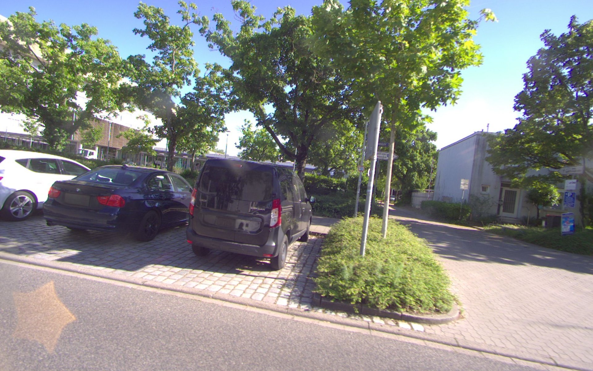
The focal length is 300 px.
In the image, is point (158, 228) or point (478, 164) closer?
point (158, 228)

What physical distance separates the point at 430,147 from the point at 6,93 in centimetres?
4382

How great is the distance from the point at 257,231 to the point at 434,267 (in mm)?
2993

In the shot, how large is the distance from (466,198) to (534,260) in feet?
48.9

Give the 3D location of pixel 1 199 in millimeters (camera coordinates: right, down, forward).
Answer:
(-6061, 111, 6234)

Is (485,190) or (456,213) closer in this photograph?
(456,213)

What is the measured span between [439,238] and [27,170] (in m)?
12.0

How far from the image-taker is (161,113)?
17771 millimetres

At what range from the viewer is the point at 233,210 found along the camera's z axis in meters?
4.93

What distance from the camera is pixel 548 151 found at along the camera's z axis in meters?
14.7

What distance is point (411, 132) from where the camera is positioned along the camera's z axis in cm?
552

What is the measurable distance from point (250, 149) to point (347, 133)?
22798 mm

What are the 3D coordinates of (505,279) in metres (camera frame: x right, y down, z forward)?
(4.43, 1.76, 6.52)

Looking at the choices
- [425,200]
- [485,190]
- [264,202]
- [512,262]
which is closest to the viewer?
[264,202]

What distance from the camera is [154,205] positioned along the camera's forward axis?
20.3 ft

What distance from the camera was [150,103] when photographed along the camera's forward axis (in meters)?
15.3

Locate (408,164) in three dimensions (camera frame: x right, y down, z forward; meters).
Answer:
(14.99, -3.86, 41.24)

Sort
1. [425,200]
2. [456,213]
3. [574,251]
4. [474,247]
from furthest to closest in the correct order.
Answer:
[425,200], [456,213], [574,251], [474,247]

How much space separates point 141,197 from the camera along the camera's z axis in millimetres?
5923

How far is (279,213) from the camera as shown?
4.89m

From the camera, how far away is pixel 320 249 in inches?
299

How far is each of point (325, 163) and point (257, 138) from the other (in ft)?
26.9
